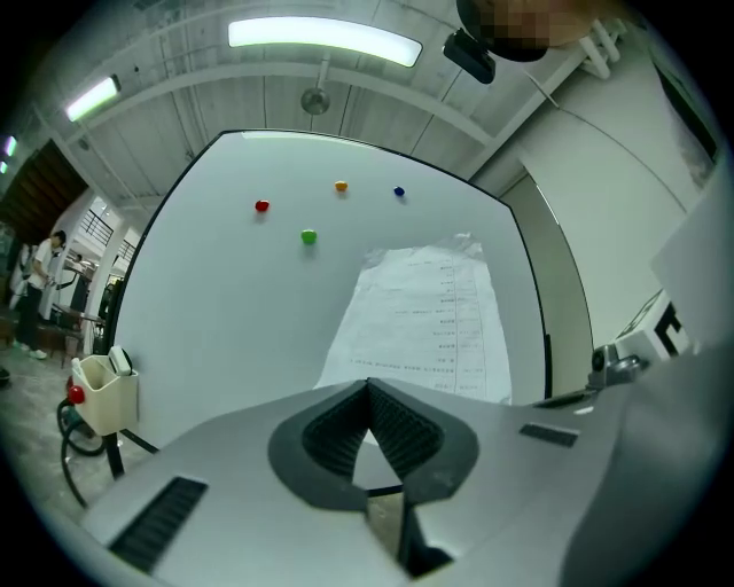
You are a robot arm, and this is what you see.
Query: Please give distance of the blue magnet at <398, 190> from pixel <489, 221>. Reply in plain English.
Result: It's about 0.347 m.
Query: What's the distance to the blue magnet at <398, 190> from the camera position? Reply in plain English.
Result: About 0.398 m.
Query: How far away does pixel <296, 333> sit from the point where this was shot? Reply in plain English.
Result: Approximately 0.249 m.
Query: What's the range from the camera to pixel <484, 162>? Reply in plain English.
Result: I'd estimate 1.085 m.
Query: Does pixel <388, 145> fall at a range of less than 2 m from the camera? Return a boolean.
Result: true
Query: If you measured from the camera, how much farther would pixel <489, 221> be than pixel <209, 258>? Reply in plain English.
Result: Pixel <489, 221> sits 0.247 m further back.
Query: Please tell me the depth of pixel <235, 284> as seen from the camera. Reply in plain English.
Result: Pixel <235, 284> sits about 0.244 m away.
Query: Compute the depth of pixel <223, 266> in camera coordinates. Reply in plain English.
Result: Somewhere near 0.246 m.
